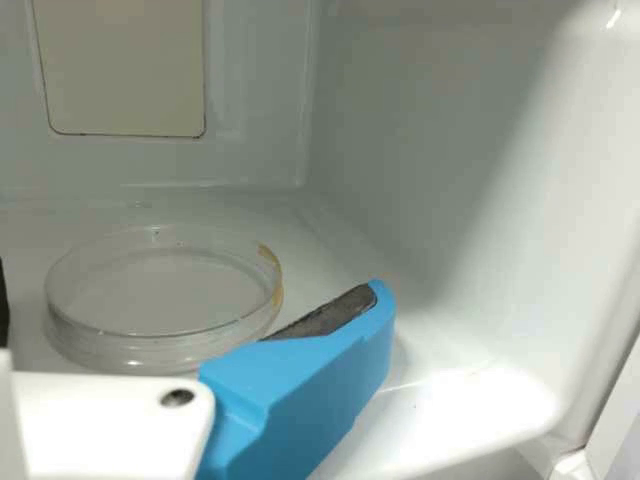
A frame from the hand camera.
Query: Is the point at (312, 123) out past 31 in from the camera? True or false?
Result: false
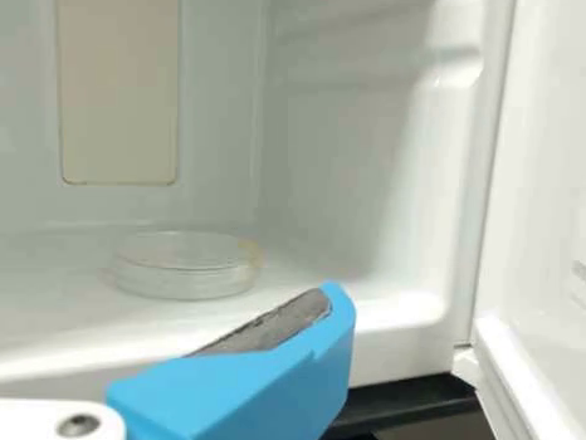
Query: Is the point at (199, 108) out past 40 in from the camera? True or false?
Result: false
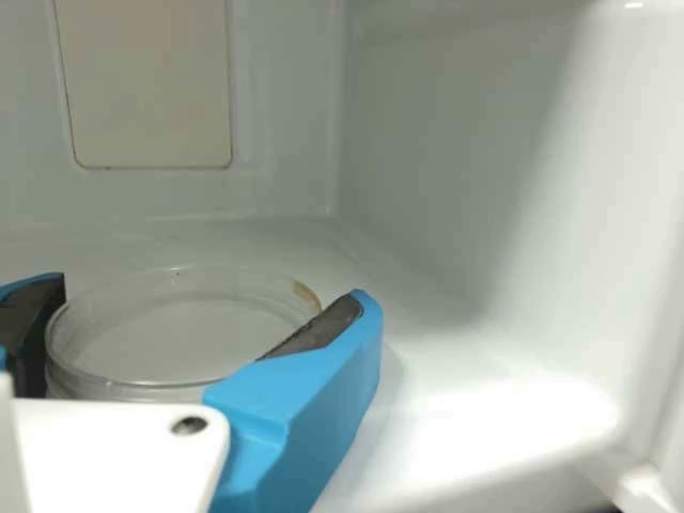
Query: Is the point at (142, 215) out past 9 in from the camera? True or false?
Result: true
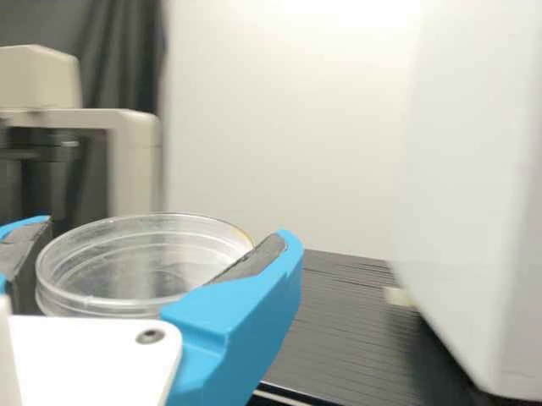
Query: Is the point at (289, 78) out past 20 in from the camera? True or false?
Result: true
